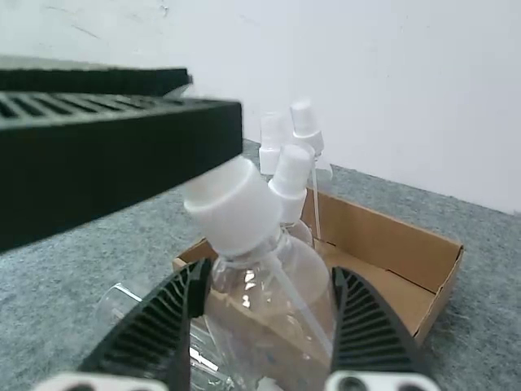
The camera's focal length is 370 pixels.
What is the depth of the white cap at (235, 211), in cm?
10.1
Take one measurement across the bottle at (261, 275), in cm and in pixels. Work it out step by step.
Real span ~ 3.7 cm
Endpoints: (211, 285), (324, 264)
Span in the image = sqrt((324 - 211)**2 + (285 - 264)**2) = 115 px
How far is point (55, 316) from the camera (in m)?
0.281
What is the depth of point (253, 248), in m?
0.101
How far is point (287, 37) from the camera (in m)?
0.487
